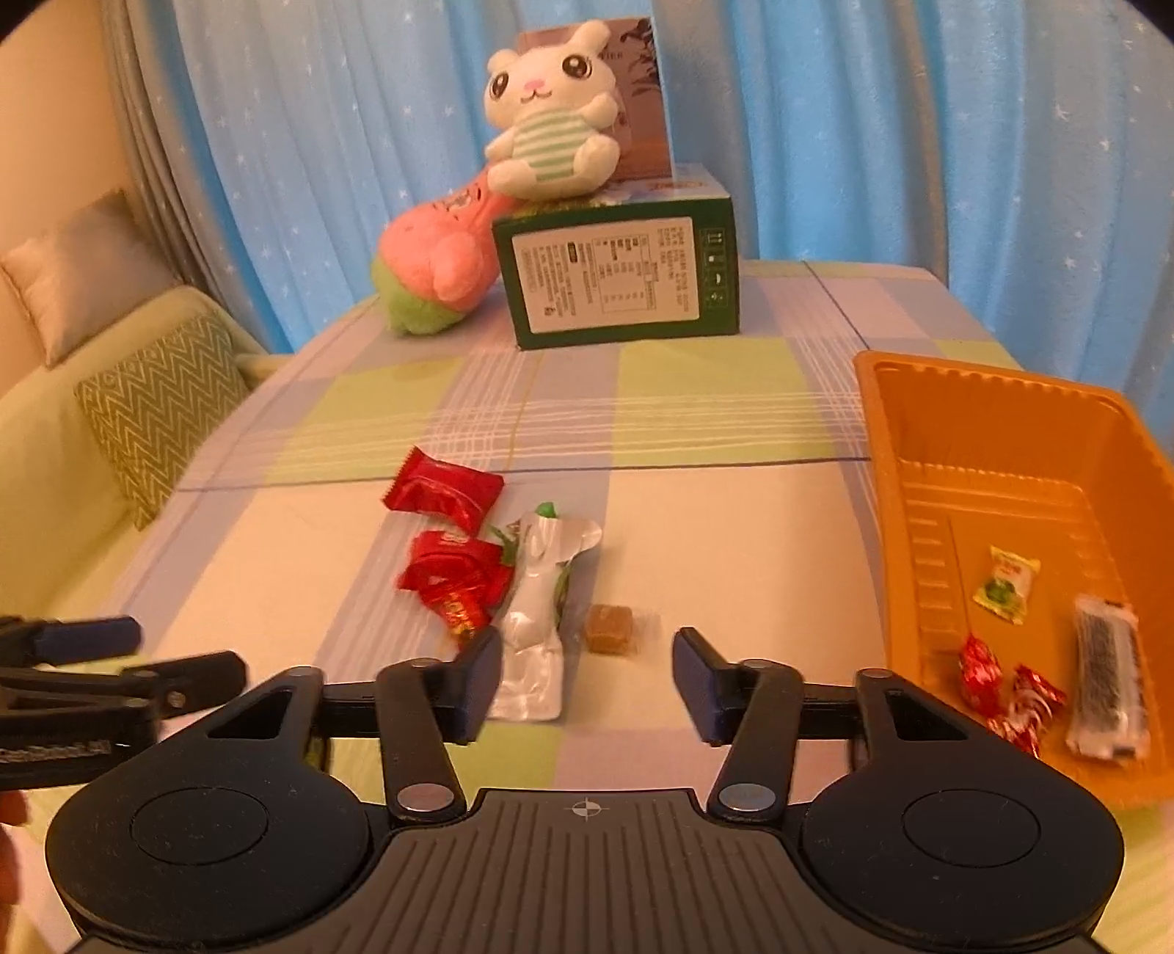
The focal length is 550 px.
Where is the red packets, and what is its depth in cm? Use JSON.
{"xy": [445, 490], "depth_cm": 31.7}
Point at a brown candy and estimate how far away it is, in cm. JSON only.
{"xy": [610, 630], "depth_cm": 25.0}
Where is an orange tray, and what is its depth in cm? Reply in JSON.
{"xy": [902, 514], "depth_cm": 20.0}
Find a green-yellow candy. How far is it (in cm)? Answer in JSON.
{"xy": [1008, 584], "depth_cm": 21.6}
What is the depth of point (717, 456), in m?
0.343
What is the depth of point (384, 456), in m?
0.400
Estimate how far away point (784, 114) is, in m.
0.562
